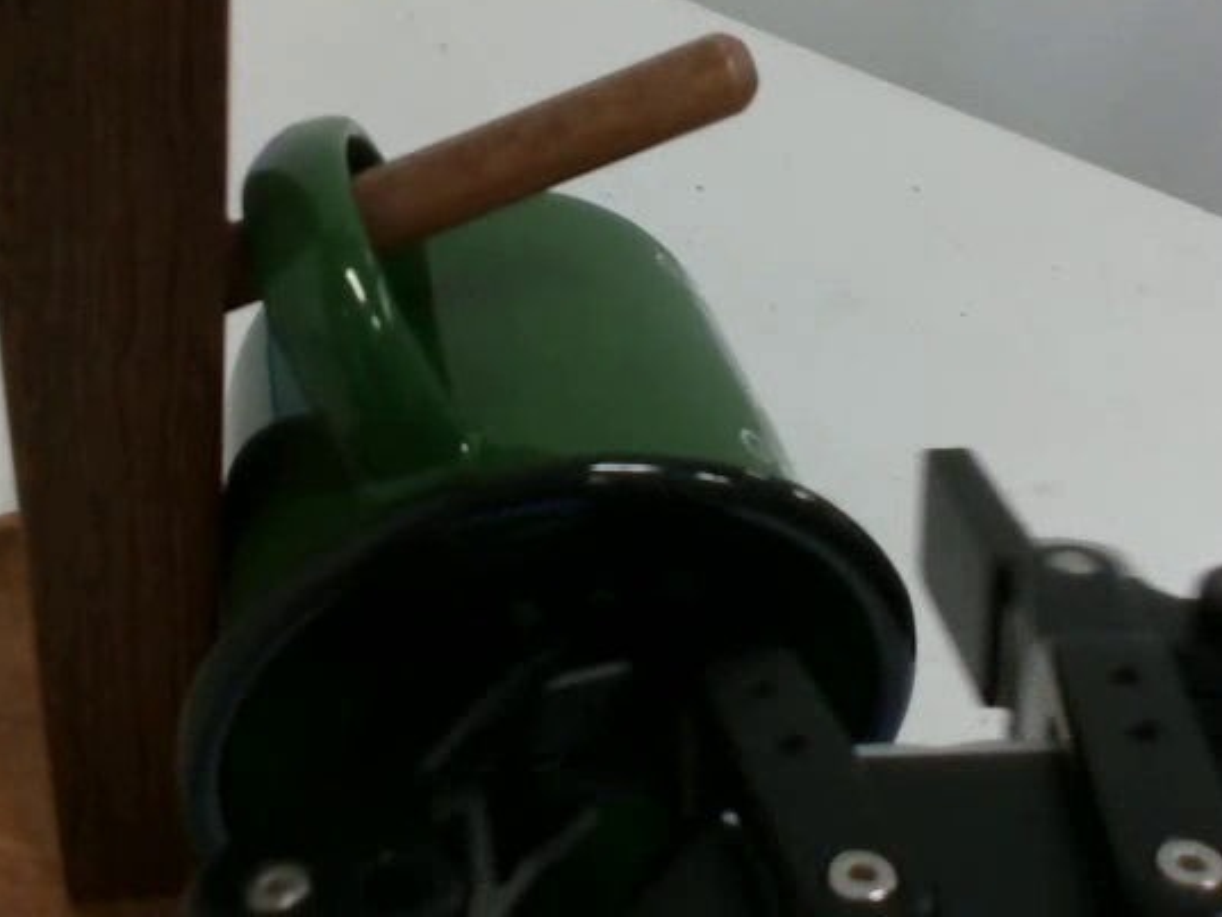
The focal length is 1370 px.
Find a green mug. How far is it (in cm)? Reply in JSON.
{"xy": [513, 463], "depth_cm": 15.3}
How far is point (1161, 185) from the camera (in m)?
0.875
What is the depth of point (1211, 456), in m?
0.399
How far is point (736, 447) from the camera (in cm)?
16.5
